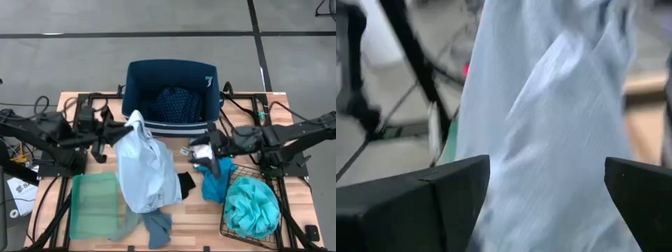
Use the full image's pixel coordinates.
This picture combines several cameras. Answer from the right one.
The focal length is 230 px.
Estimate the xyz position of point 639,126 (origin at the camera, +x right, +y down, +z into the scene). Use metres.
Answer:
(0.363, 0.001, 0.569)

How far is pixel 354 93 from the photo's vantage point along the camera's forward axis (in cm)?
68.6

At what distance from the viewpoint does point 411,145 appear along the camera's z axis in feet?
7.798

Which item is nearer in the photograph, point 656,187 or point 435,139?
point 656,187

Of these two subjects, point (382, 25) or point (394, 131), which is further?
point (382, 25)

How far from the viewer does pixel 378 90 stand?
3.607 m

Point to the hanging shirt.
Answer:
(546, 105)

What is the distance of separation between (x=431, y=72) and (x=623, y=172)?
60.6 centimetres

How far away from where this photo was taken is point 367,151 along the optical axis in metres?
2.455

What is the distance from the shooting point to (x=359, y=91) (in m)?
0.696

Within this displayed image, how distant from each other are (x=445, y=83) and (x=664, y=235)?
64.1 cm

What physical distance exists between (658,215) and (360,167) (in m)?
2.608

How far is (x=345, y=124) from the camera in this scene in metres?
2.904

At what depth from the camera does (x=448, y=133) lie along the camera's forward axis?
696 mm

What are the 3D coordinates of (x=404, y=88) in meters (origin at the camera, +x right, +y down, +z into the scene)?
(-1.450, -0.563, 3.500)

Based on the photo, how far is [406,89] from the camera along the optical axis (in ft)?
11.207

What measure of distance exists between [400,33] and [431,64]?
98 millimetres

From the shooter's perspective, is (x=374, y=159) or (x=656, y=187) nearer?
(x=656, y=187)
